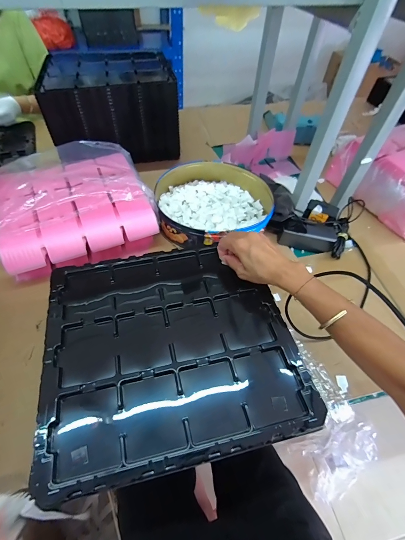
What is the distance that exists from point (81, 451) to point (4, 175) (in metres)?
0.797

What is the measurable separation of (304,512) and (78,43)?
269.6cm

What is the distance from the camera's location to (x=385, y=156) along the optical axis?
68.9 cm

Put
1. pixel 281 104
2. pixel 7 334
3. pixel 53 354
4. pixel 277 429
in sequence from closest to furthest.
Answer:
pixel 277 429 < pixel 53 354 < pixel 7 334 < pixel 281 104

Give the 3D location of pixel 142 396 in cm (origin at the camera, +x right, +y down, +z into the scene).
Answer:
(-8.3, 17.4, 35.4)

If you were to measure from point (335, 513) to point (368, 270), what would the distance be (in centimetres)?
89.5

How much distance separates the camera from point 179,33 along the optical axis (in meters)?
1.697

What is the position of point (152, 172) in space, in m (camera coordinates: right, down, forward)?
(-0.145, -0.282, 0.766)

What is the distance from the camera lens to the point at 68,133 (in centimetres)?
74.5

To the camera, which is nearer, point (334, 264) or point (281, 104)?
point (334, 264)

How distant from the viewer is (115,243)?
1.890ft

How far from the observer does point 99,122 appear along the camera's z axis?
2.431 ft

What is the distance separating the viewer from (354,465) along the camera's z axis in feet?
3.161

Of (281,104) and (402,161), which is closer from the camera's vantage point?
(402,161)

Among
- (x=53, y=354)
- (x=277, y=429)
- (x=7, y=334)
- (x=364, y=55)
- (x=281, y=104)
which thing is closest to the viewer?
(x=277, y=429)

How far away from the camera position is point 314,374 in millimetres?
482

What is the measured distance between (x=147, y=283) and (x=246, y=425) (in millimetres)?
268

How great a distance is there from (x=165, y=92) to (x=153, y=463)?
83.6 centimetres

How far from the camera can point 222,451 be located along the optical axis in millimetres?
319

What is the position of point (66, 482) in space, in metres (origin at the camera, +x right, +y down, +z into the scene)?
(-0.158, 0.247, 0.293)

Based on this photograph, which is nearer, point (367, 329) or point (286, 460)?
point (367, 329)

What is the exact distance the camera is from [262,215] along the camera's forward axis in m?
0.733

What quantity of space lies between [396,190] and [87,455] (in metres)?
0.823
